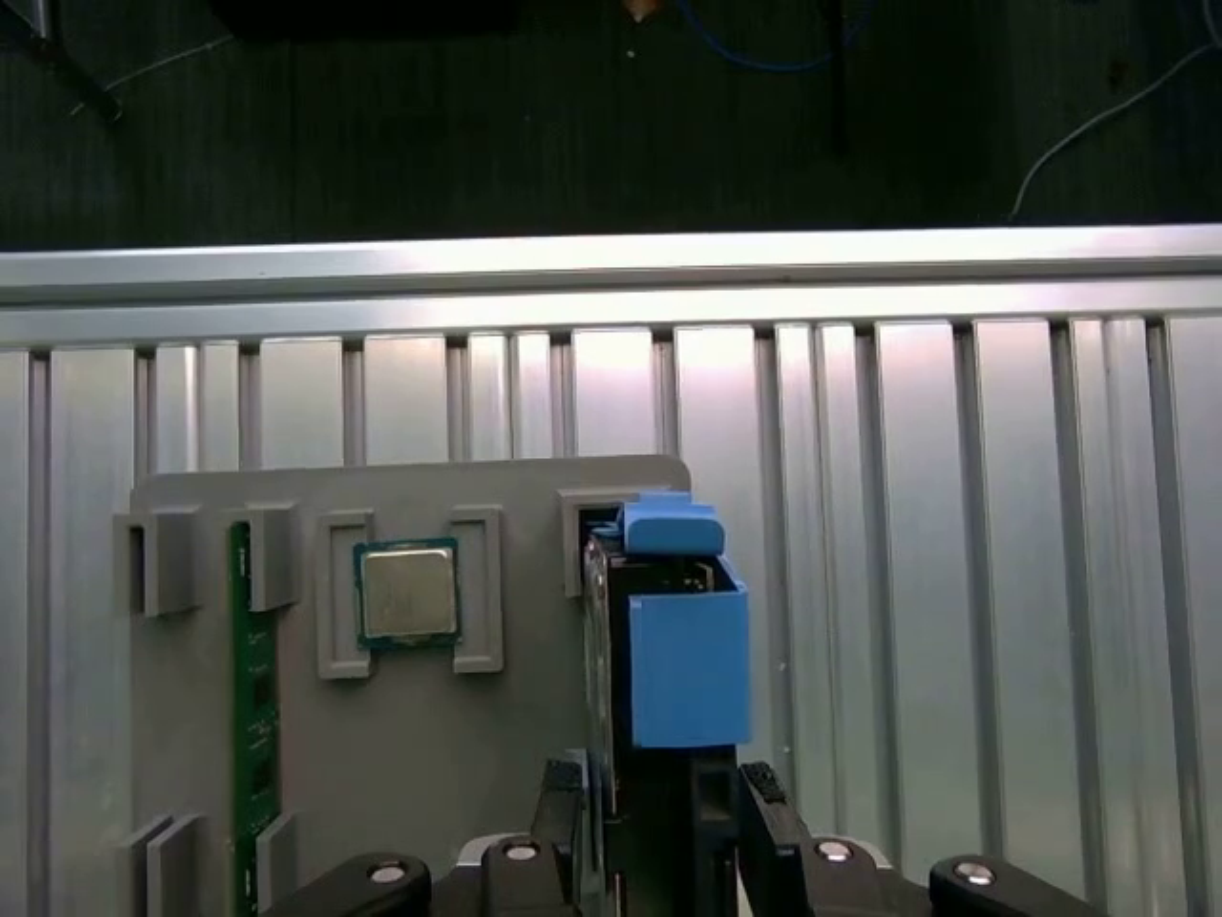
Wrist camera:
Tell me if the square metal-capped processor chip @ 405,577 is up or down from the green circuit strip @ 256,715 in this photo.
up
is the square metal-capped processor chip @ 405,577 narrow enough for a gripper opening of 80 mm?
yep
